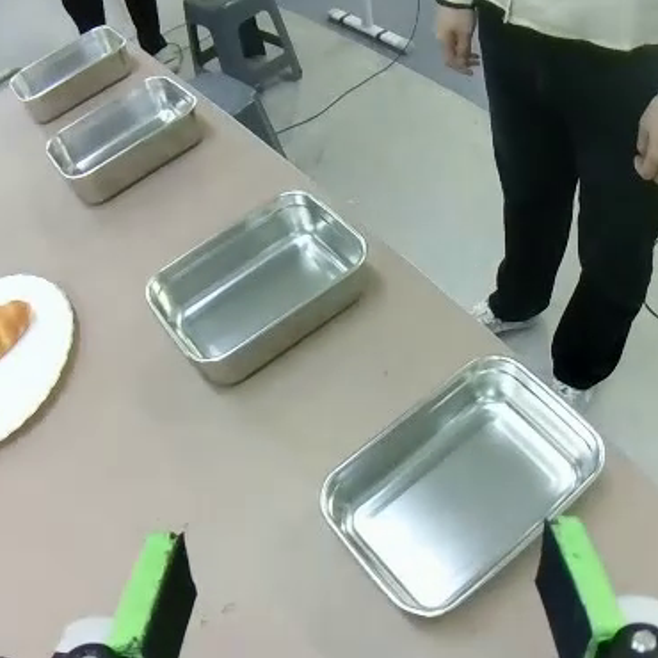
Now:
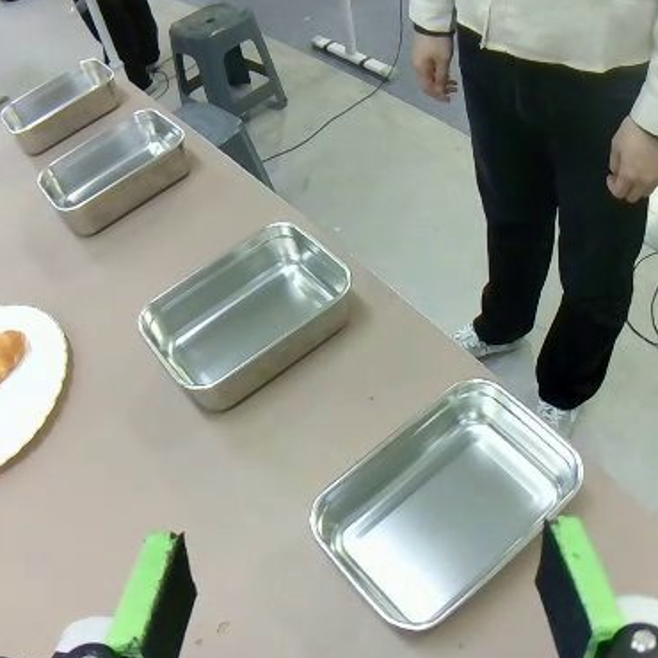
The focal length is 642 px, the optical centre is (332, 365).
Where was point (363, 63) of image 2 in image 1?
[380, 35]
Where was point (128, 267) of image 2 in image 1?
[137, 236]
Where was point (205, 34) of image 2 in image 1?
[219, 5]
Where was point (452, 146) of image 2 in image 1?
[470, 121]
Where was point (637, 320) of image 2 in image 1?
[654, 301]
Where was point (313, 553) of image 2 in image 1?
[323, 534]
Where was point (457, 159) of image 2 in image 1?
[475, 133]
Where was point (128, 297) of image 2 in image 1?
[136, 267]
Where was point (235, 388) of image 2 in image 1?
[245, 361]
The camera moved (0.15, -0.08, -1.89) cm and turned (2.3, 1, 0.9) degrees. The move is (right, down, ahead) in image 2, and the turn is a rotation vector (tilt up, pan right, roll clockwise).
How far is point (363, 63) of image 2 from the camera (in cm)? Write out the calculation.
Match in image 1: (380, 35)
Lens distortion: too large to triangulate
Depth by eye ≈ 247.5 cm
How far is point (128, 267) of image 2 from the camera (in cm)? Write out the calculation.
Match in image 1: (137, 236)
Lens distortion: too large to triangulate
Depth by eye ≈ 70.7 cm
